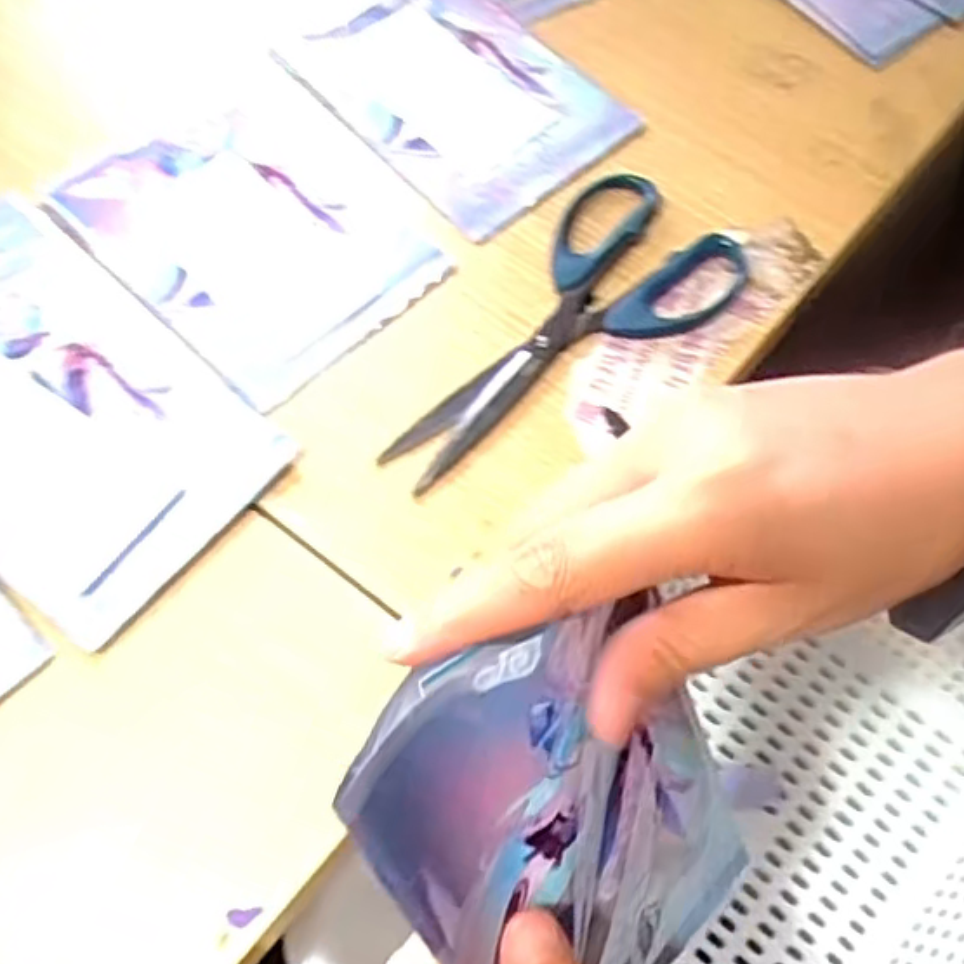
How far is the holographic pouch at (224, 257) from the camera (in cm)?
48.2
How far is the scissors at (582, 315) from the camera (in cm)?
46.3
